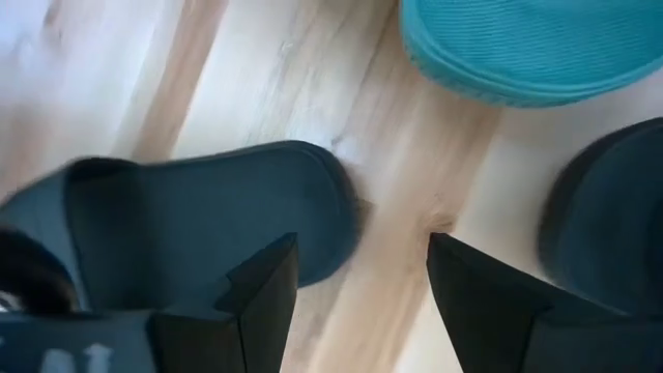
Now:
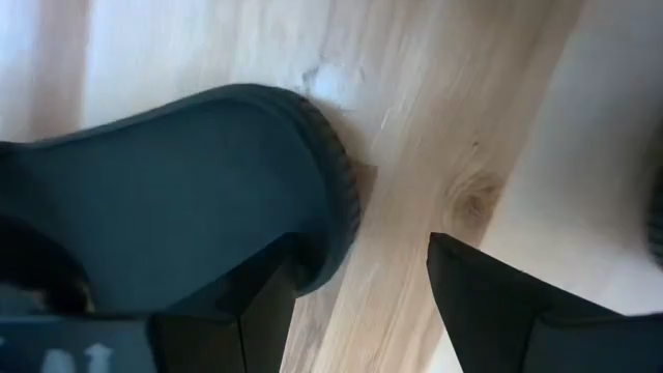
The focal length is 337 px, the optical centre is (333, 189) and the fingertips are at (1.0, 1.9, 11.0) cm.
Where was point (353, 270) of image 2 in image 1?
[351, 276]
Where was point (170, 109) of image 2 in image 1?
[249, 151]
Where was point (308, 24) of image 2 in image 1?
[338, 111]
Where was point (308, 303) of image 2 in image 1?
[315, 300]
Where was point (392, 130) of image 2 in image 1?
[384, 181]
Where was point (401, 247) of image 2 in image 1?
[386, 260]
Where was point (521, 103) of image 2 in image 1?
[465, 173]
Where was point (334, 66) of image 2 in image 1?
[351, 138]
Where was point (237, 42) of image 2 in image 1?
[291, 116]
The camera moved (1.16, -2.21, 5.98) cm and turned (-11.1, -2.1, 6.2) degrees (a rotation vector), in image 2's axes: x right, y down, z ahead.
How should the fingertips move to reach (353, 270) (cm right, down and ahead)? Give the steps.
Match in image 1: (351, 276)
Lens distortion: small
Without the rotation = (351, 276) rotated by (11.1, 2.1, -6.2) degrees = (368, 206)
Shift in y = 206 - 270 = -64 px
Pixels from centre = 206 - 189 = 17 px
Depth = (focal length * move down - pixels from centre * move ahead) / shift = (337 * (-2.21) - 17 * 5.98) / (-64) = (-744.77 - 101.66) / (-64) = -846.43 / (-64) = 13.2 cm
Right of the camera = (x - centre x) * depth / focal length = (353 - 333) * 13.2 / 337 = 0.8 cm
Down from the camera = (y - centre y) * depth / focal length = (270 - 189) * 13.2 / 337 = 3.2 cm
Offset = (right, down, depth) - fingertips = (0.8, 3.2, 13.2) - (1.0, 1.9, 11.0) = (-0.2, 1.3, 2.2) cm
Between the fingers? no
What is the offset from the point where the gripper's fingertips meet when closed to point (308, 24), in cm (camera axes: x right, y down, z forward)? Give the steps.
Match in image 1: (338, 111)
Lens distortion: small
Without the rotation = (338, 111) rotated by (11.1, 2.1, -6.2) degrees = (338, 37)
Shift in x = 338 - 308 = 30 px
Pixels from centre = 338 - 333 = 5 px
Depth = (focal length * move right - pixels from centre * move ahead) / shift = (337 * 1.16 - 5 * 5.98) / 30 = (390.92 - 29.9) / 30 = 361.02 / 30 = 12.0 cm
Right of the camera = (x - centre x) * depth / focal length = (308 - 333) * 12.0 / 337 = -0.9 cm
Down from the camera = (y - centre y) * depth / focal length = (24 - 189) * 12.0 / 337 = -5.9 cm
Offset = (right, down, depth) - fingertips = (-0.9, -5.9, 12.0) - (1.0, 1.9, 11.0) = (-1.9, -7.8, 1.0) cm
Between the fingers? no
